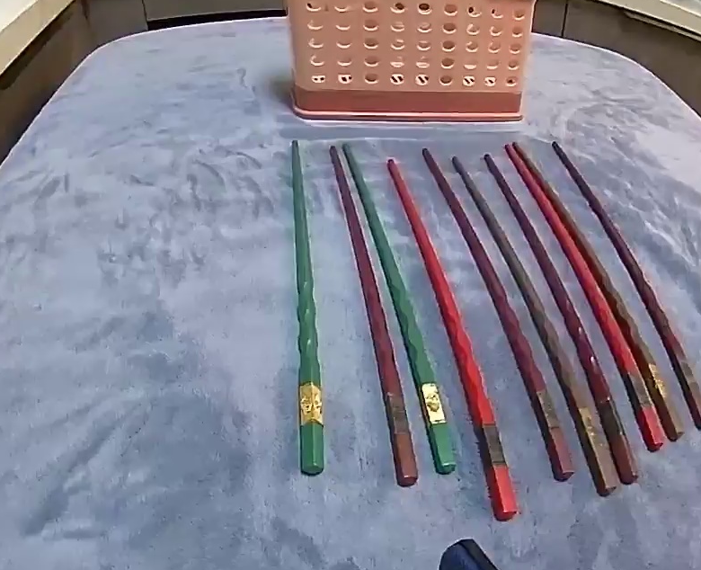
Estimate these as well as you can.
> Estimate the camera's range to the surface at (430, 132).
About 0.40 m from the camera.
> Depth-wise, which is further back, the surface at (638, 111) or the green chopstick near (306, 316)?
I'd go with the surface at (638, 111).
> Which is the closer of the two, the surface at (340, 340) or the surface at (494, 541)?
The closer one is the surface at (494, 541).
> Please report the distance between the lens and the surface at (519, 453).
Roughly 0.22 m.
